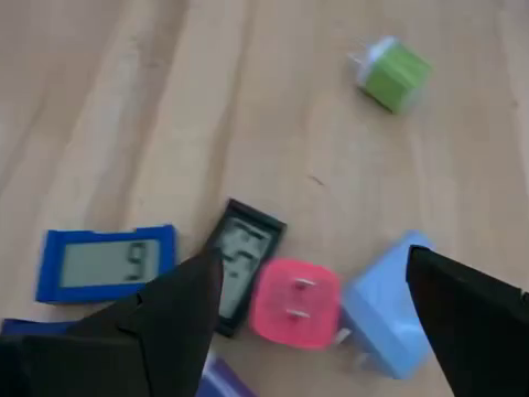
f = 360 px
[request] If you number the objects in this photo along a horizontal line so that the pink plug cube at pixel (x=298, y=303) gets a smaller number than the blue display at pixel (x=107, y=265), do you start counting from the left or right?
[reply] Right.
[request] Suppose the small black display at pixel (x=245, y=257) gets carried past the light blue block at pixel (x=393, y=314) to its far side. Would it go right or left across the image?
[reply] Right.
[request] If a sheet were pulled sideways across the picture so it covered the blue display at pixel (x=107, y=265) before the pink plug cube at pixel (x=298, y=303), which side would it come from, right or left?
[reply] Left.
